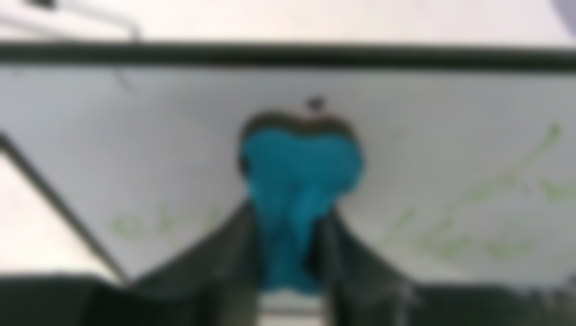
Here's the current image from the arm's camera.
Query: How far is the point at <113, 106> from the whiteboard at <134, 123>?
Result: 8 millimetres
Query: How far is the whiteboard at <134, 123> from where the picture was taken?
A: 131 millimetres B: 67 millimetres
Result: A
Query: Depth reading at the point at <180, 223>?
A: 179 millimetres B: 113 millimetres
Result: A
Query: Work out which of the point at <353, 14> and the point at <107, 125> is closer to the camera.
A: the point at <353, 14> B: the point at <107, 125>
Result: B
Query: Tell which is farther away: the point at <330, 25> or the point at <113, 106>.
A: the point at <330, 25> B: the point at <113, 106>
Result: A
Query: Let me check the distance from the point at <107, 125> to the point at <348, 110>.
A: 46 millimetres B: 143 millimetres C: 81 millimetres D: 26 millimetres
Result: C
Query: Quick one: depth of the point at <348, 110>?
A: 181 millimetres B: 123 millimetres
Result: B
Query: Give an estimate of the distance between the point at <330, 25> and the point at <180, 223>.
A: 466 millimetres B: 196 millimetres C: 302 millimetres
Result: C
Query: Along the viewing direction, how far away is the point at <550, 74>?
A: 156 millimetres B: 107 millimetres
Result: B
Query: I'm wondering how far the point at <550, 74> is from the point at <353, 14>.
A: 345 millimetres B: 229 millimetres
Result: A
